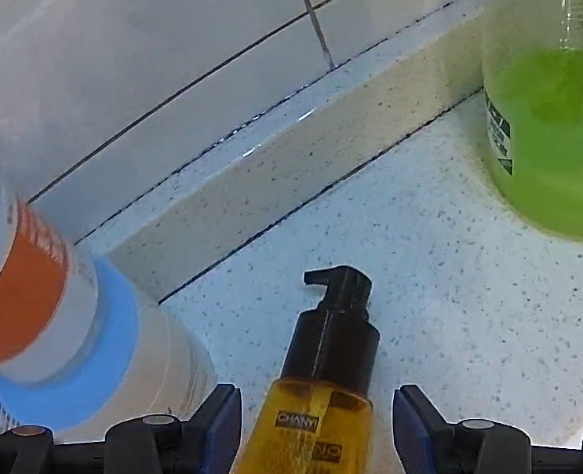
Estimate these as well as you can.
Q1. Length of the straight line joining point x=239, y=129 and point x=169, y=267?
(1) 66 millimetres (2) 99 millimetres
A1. 1

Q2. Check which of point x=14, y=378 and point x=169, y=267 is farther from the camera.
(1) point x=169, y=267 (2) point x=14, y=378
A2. 1

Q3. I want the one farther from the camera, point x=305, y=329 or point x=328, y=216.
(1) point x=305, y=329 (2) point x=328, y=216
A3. 2

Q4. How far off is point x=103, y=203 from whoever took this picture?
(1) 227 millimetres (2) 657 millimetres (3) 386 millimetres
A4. 1

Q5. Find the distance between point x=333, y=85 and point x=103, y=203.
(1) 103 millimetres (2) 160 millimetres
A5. 1

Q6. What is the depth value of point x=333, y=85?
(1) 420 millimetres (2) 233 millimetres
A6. 2

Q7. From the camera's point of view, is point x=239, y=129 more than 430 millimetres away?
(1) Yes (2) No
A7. 2

